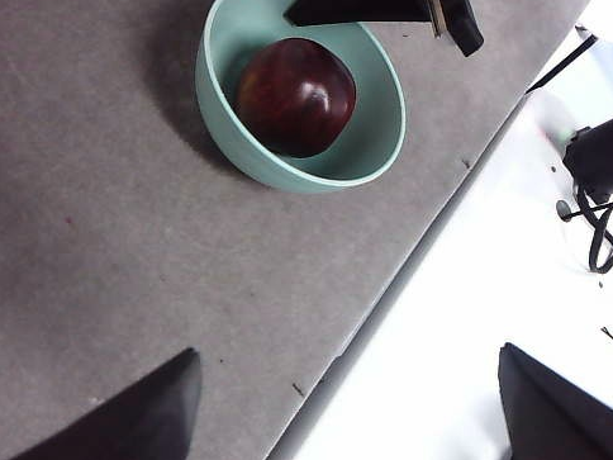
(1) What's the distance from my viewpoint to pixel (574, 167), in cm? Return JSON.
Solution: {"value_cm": 49.1}
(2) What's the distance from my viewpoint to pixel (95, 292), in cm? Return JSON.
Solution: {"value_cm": 27.1}
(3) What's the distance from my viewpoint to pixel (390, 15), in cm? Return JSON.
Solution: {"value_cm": 30.9}
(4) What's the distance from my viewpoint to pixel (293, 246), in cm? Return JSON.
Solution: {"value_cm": 33.1}
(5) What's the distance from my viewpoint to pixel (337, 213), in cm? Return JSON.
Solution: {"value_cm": 35.3}
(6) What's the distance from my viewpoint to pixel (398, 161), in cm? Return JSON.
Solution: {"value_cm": 39.2}
